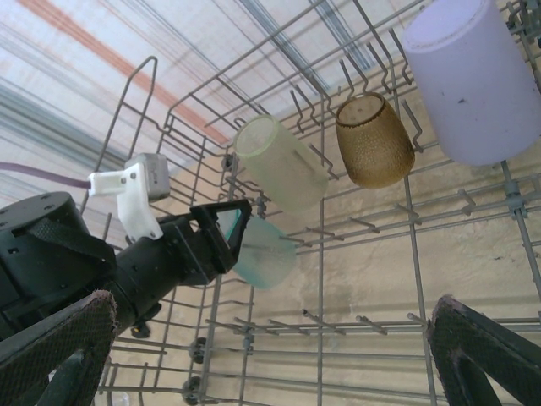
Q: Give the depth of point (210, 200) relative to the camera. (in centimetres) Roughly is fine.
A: 68 centimetres
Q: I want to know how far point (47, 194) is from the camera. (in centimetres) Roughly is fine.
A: 24 centimetres
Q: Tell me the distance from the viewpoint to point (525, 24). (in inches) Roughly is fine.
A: 13 inches
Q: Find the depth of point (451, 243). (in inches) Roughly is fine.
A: 13 inches
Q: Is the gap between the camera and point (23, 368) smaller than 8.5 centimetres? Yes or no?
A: yes
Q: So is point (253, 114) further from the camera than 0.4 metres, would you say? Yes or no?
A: yes
